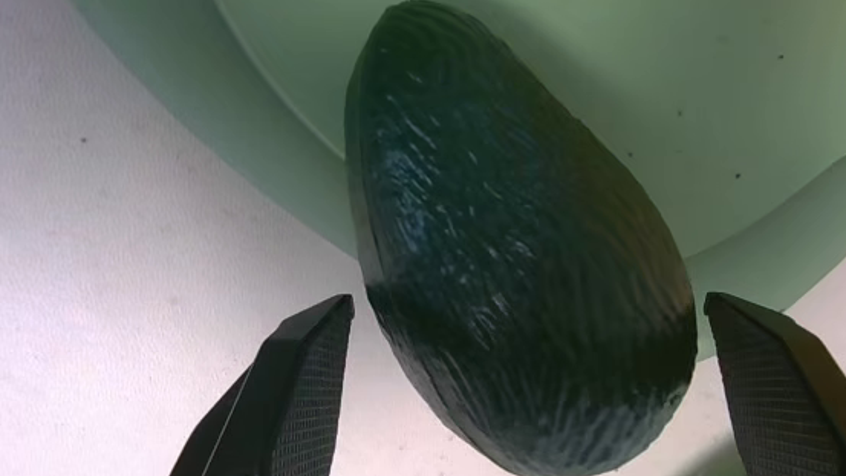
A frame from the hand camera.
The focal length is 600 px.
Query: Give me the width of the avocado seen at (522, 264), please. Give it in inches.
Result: I'd estimate 2.2 inches.
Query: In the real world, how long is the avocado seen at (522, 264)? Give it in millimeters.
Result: Roughly 88 millimeters.
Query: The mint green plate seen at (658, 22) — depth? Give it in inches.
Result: The depth is 5.6 inches.
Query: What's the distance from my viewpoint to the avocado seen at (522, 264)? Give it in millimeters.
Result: About 101 millimeters from the camera.
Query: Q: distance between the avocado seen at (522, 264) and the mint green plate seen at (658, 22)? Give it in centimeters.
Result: I get 7.9 centimeters.
